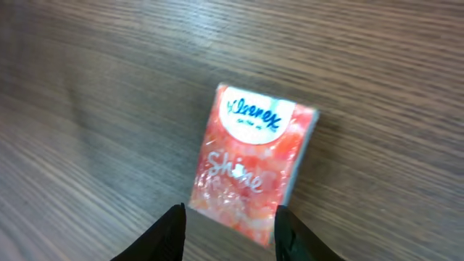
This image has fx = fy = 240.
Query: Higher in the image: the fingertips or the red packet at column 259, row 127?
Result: the red packet at column 259, row 127
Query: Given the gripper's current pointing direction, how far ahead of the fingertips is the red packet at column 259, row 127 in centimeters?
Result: 3.3
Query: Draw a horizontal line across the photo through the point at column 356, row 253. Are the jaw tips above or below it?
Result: above
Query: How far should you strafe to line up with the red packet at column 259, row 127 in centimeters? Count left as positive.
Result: -1.5
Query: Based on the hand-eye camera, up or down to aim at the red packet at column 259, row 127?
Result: up
